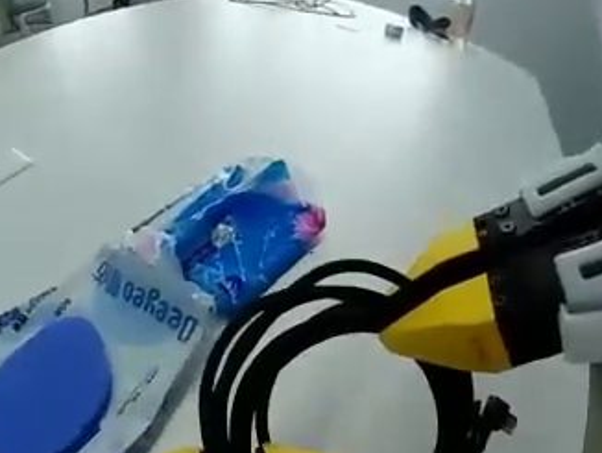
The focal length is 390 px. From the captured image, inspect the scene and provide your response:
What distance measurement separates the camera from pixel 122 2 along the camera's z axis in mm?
2306

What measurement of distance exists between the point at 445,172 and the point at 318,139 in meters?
0.155

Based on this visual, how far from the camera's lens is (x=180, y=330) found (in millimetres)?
205

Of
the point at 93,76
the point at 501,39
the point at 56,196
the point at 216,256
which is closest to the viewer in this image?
the point at 216,256

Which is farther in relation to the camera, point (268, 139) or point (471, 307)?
point (268, 139)

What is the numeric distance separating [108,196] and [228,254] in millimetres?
132

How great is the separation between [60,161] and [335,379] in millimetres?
328

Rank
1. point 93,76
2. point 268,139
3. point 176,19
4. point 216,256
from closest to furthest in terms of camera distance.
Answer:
point 216,256, point 268,139, point 93,76, point 176,19

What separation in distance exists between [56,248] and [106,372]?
0.407 feet

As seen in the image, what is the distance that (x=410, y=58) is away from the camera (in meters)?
0.842

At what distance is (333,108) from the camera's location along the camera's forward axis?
0.511 m

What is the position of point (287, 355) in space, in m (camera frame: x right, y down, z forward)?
(-0.004, 0.046, 0.135)

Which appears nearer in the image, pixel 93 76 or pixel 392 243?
pixel 392 243

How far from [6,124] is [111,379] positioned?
0.400m

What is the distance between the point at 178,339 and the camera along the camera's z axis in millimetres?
202

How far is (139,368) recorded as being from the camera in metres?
0.190

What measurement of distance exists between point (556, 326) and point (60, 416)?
0.220 meters

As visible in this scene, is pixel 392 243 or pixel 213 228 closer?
pixel 213 228

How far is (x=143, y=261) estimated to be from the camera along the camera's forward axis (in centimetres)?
22.7

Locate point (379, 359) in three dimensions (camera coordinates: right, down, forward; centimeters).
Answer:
(5.3, 8.4, 23.8)

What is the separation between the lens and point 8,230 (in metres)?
0.257

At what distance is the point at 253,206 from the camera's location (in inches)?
11.73

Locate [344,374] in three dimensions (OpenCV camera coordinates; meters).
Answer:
(0.029, 0.089, 0.225)
